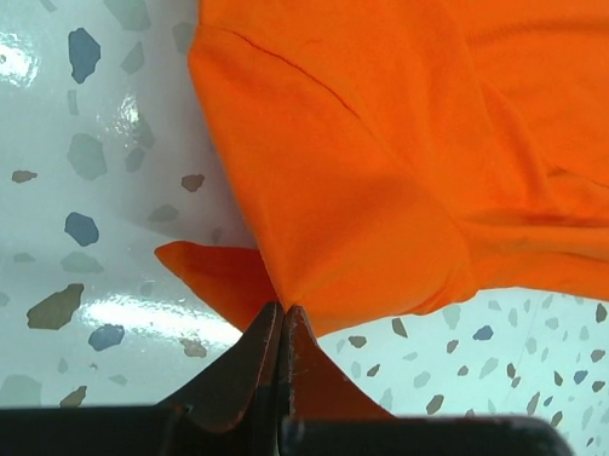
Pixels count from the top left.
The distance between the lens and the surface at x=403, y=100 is 252 mm.
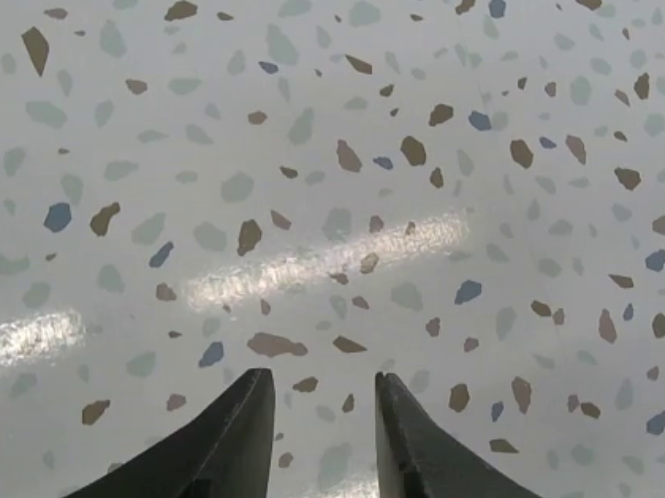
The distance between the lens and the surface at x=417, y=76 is 376 mm.
